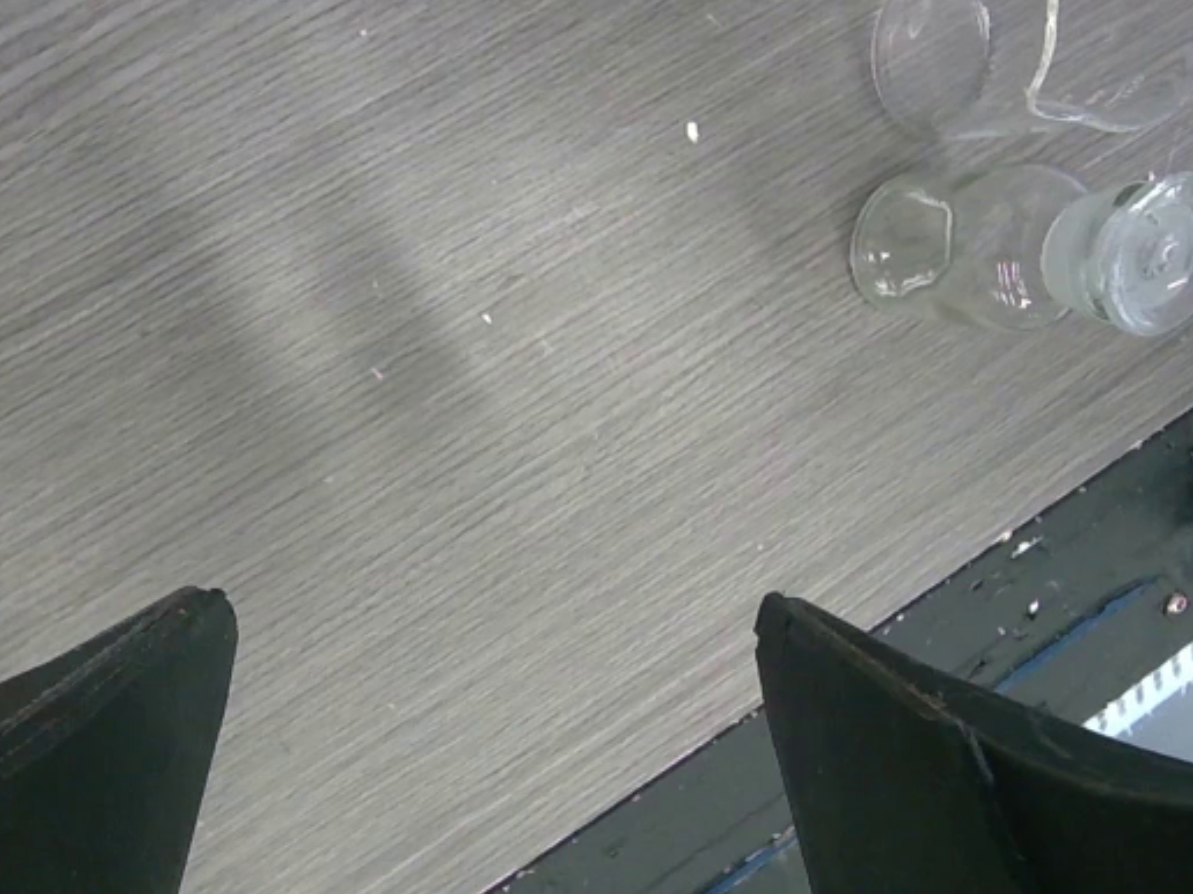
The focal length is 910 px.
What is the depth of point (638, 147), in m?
0.257
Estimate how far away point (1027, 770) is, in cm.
7.6
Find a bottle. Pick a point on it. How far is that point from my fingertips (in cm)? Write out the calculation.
Where the fingertips would meet: pixel (493, 612), depth ≈ 14.9 cm
Bottle: pixel (1004, 246), depth ≈ 23.9 cm
Ahead = object depth - fingertip depth = 23.9 - 14.9 = 9.0 cm
Right of the fingertips ≈ 13.3 cm
Down from the fingertips ≈ -8.6 cm
Distance = sqrt(ahead^2 + right^2 + down^2) = sqrt(9.0^2 + 13.3^2 + (-8.6)^2) = 18.2 cm
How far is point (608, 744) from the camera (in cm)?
31.1
